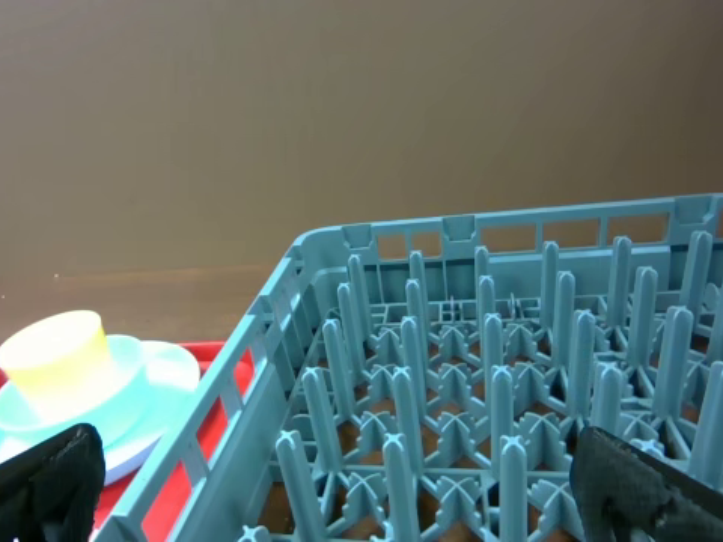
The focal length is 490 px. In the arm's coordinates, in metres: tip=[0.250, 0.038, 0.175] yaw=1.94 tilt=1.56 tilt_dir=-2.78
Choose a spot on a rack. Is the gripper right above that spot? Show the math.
Rack: at (539, 375)
Spot straight below the gripper: below the picture
Offset right in the picture: about 0.120 m
Offset up in the picture: about 0.214 m
Picture right, in the arm's axes = (cos(yaw), sin(yaw)) = (cos(1.94), sin(1.94)) = (-0.361, 0.933)
Picture up, in the arm's axes = (-sin(yaw), cos(yaw)) = (-0.933, -0.361)
Move = offset right * picture right + offset up * picture up = 0.120 * (-0.361, 0.933) + 0.214 * (-0.933, -0.361) = (-0.243, 0.035) m
Target = tip + move = (0.250, 0.038) + (-0.243, 0.035) = (0.007, 0.073) m
Distance to move = sqrt((-0.243)^2 + 0.035^2) = 0.246 m
Lined up (within 0.02 m)? 0.246 >= 0.02, so no
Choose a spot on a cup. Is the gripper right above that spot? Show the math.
Cup: at (51, 359)
Spot straight below the gripper: below the picture
Offset right in the picture: about -0.220 m
Offset up in the picture: about 0.213 m
Picture right, in the arm's axes = (cos(yaw), sin(yaw)) = (cos(1.94), sin(1.94)) = (-0.361, 0.933)
Picture up, in the arm's axes = (-sin(yaw), cos(yaw)) = (-0.933, -0.361)
Move = offset right * picture right + offset up * picture up = -0.220 * (-0.361, 0.933) + 0.213 * (-0.933, -0.361) = (-0.119, -0.282) m
Target = tip + move = (0.250, 0.038) + (-0.119, -0.282) = (0.131, -0.244) m
Distance to move = sqrt((-0.119)^2 + (-0.282)^2) = 0.306 m
Lined up (within 0.02 m)? 0.306 >= 0.02, so no
